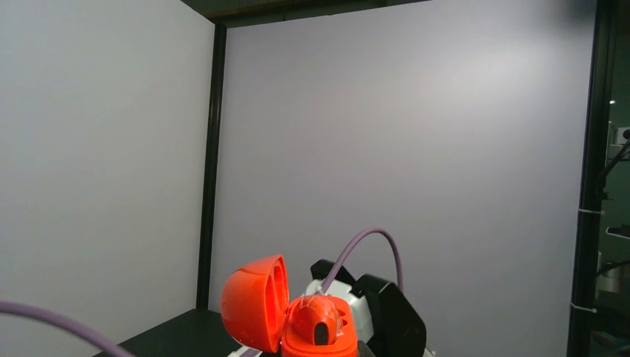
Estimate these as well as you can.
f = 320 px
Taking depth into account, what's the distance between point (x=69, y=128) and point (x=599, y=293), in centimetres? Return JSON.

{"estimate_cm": 118.0}

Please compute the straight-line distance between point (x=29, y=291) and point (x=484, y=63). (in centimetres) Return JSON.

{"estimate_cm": 111.5}

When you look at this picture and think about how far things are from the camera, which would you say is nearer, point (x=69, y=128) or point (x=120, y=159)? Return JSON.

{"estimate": "point (x=69, y=128)"}

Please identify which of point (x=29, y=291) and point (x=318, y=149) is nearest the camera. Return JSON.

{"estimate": "point (x=29, y=291)"}

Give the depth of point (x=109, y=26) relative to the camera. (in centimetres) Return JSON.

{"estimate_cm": 73.8}

